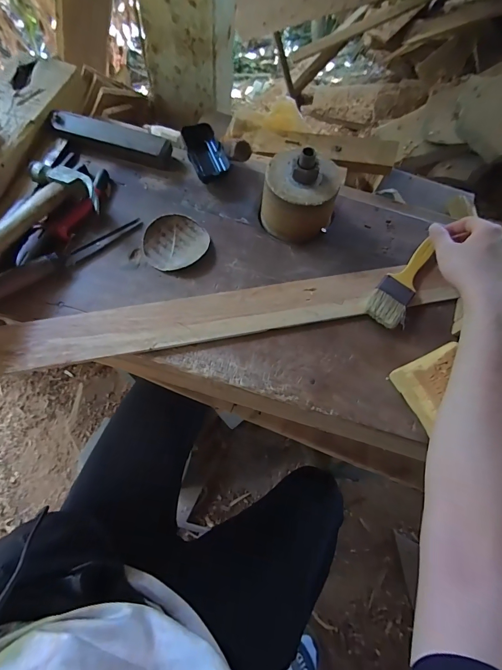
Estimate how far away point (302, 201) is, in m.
0.427
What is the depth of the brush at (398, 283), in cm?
46.8
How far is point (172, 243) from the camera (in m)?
0.470
